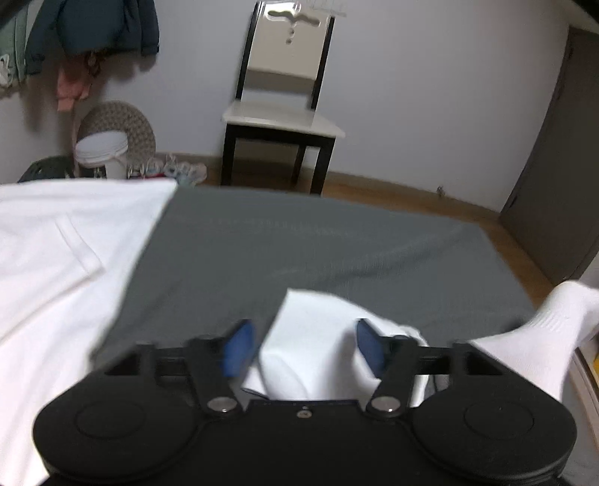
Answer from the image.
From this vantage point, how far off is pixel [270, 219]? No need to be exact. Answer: 11 inches
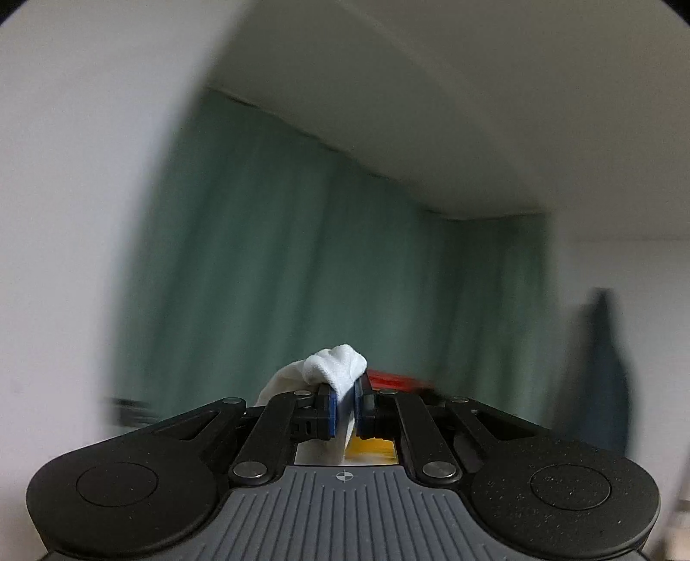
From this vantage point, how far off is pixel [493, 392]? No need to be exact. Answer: 58 inches
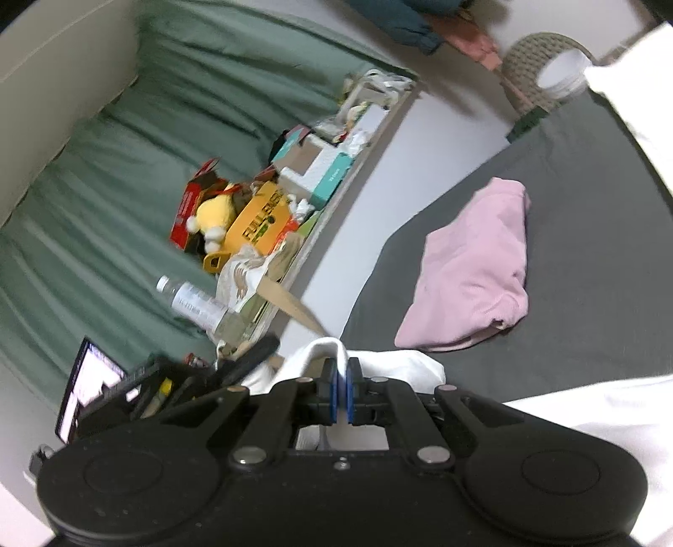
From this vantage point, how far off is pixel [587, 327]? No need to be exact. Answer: 6 inches
